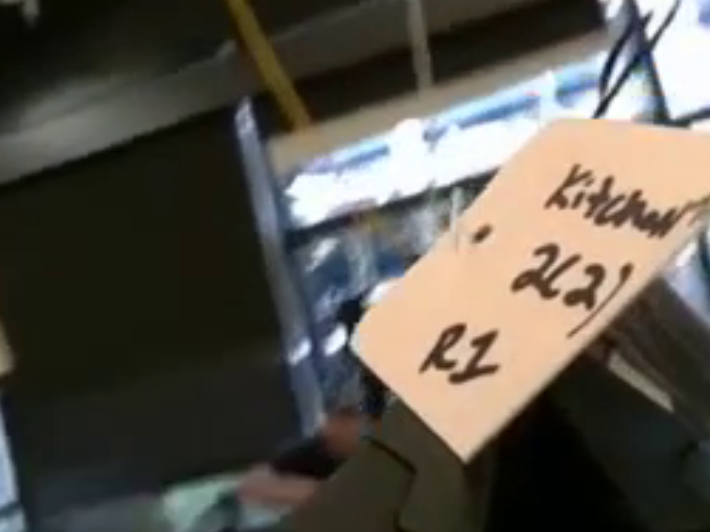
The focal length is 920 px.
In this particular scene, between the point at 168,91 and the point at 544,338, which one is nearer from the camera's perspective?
the point at 544,338

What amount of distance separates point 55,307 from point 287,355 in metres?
0.982

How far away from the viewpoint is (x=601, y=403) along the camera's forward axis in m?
0.080

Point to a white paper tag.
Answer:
(561, 267)

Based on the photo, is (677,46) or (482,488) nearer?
(482,488)

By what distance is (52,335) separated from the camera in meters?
3.744

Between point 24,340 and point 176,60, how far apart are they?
128.6cm

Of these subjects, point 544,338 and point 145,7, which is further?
point 145,7

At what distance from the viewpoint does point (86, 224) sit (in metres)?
3.695

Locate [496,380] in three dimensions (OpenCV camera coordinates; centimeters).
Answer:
(1.2, 0.9, 7.5)

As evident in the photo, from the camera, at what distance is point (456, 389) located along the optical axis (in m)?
0.077

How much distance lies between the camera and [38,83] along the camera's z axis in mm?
3653

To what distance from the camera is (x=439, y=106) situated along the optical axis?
10.768ft

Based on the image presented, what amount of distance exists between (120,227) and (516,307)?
3699 mm

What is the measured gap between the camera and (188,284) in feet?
11.809

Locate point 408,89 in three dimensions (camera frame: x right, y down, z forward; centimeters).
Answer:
(20.1, -64.7, 331.2)

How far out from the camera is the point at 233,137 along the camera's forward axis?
3.530 m

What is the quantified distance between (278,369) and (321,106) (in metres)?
1.000
